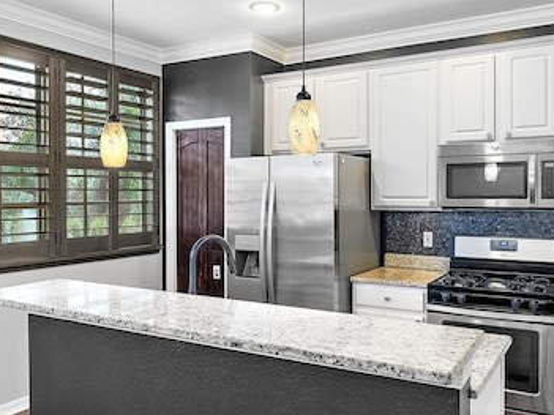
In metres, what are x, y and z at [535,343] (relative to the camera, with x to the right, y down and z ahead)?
(1.49, 0.78, 3.01)

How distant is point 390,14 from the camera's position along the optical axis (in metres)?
3.61

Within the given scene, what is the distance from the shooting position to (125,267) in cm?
448

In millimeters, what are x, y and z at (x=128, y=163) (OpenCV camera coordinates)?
(-1183, -360, 4475)

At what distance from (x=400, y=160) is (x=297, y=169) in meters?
0.74

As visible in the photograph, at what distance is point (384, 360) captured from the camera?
1322 mm

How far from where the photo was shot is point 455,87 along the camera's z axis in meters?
3.52

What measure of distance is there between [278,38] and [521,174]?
7.03ft

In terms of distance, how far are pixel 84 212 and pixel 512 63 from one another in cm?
319

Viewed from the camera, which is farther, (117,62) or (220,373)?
(117,62)

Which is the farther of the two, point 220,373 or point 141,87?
point 141,87

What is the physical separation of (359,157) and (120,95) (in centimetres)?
200

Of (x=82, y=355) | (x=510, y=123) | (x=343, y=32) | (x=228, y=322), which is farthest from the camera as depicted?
(x=343, y=32)

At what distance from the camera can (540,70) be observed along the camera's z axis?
10.5 ft

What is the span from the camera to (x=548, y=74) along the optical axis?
3.19 m

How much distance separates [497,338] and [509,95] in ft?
6.62

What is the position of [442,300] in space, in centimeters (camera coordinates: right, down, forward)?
(103, 57, 327)

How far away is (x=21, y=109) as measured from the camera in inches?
148

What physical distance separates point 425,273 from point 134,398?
2336 mm

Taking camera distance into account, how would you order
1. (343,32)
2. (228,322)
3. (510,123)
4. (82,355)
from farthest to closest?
1. (343,32)
2. (510,123)
3. (82,355)
4. (228,322)

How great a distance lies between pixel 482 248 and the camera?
3.70 m

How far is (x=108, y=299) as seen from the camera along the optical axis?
215 cm

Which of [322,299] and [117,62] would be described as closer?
[322,299]
